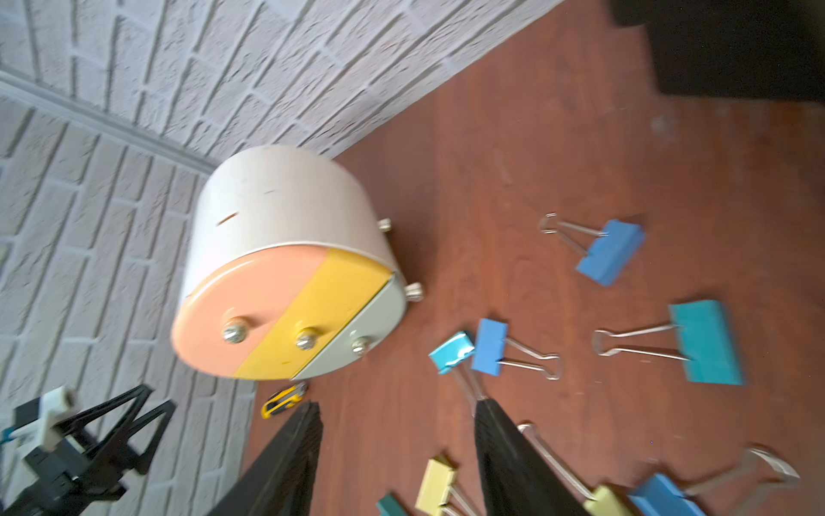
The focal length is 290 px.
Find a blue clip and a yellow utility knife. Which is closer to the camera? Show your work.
Blue clip: pixel (453, 351), depth: about 32.4 cm
Yellow utility knife: pixel (288, 398), depth: about 53.8 cm
Comparison: 32.4 < 53.8
Closer: blue clip
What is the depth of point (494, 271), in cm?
32.6
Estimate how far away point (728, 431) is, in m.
0.188
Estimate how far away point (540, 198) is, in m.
0.308
